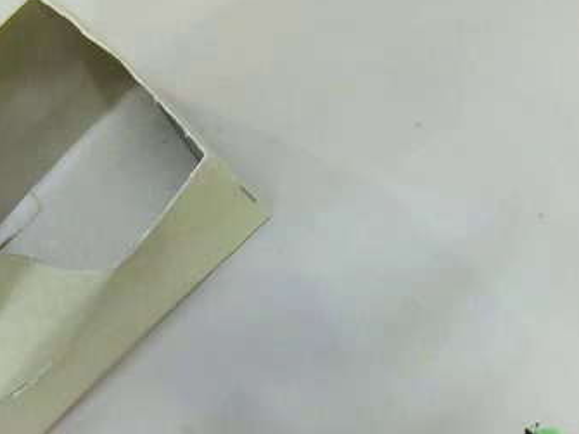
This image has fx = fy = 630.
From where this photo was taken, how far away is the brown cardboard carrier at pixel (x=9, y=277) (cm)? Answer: The brown cardboard carrier at pixel (x=9, y=277) sits about 13.8 centimetres away.
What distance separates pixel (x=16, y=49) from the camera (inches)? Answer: Depth: 7.3 inches.
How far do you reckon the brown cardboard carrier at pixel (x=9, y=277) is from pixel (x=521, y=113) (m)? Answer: Roughly 0.196 metres in a straight line.
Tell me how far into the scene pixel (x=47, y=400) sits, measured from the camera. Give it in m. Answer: I'd say 0.211 metres.
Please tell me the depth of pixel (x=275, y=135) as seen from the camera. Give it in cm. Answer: It's roughly 25.3 centimetres from the lens.
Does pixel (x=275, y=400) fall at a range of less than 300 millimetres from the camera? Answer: Yep
